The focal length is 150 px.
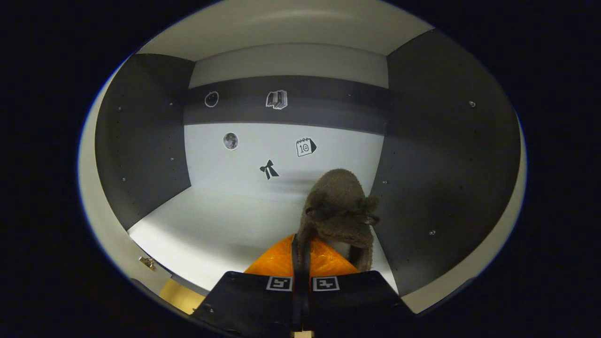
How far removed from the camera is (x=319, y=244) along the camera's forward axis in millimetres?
115

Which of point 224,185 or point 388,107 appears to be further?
point 224,185

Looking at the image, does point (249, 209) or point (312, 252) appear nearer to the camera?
point (312, 252)

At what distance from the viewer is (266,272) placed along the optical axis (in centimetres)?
7.6

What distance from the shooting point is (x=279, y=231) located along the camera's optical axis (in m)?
0.268

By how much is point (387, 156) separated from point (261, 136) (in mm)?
282

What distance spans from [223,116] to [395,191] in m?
0.422

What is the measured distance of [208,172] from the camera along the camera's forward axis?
0.375 metres

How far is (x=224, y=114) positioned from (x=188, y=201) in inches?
10.89

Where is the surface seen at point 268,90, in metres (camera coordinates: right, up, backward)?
(-0.076, 0.216, -0.294)

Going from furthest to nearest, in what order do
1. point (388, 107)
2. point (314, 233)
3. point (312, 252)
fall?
1. point (388, 107)
2. point (314, 233)
3. point (312, 252)

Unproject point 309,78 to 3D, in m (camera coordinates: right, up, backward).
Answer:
(0.017, 0.243, -0.278)

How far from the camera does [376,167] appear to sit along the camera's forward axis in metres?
0.342

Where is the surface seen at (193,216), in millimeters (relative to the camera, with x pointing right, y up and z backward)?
(-248, -114, -264)

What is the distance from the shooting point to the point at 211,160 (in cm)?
36.3

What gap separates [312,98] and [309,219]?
0.950 ft

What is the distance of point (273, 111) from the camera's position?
31.3cm

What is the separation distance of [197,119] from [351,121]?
404 mm

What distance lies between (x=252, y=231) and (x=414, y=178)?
0.296 meters

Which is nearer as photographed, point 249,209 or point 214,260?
point 214,260

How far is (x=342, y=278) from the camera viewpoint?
6.3 centimetres

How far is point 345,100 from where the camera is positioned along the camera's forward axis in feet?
0.961

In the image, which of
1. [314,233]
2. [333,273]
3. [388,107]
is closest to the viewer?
[333,273]
